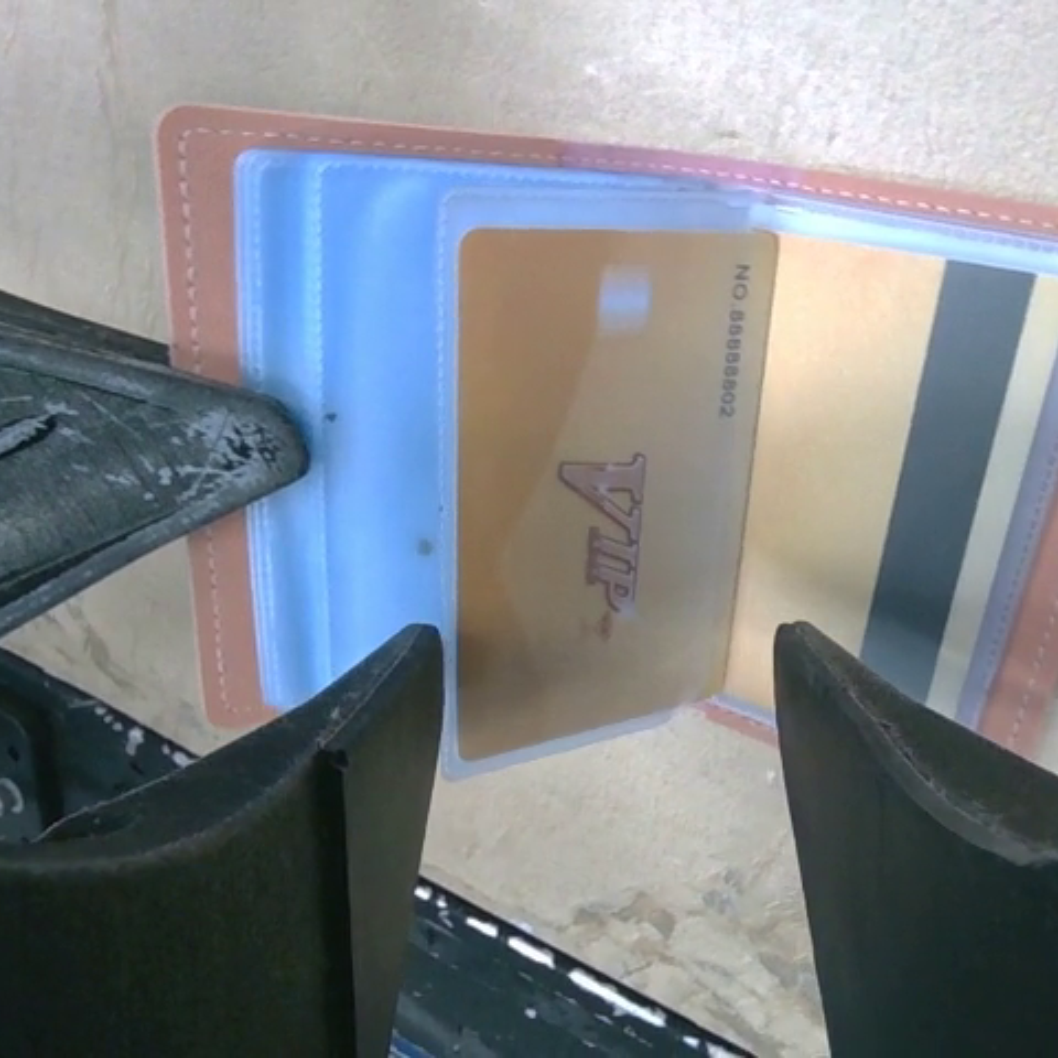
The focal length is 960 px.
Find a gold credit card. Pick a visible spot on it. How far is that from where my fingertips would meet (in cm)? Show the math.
Where the fingertips would meet: at (607, 643), depth: about 15.0 cm
Gold credit card: at (609, 318), depth: about 14.2 cm
Ahead = object depth - fingertip depth = 14.2 - 15.0 = -0.8 cm
Right of the fingertips: about 0.0 cm
Down from the fingertips: about -4.9 cm
Total distance = sqrt(ahead^2 + right^2 + down^2) = sqrt((-0.8)^2 + 0.0^2 + (-4.9)^2) = 5.0 cm
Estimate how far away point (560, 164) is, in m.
0.17
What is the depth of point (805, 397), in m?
0.16
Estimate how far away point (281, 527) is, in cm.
15.6
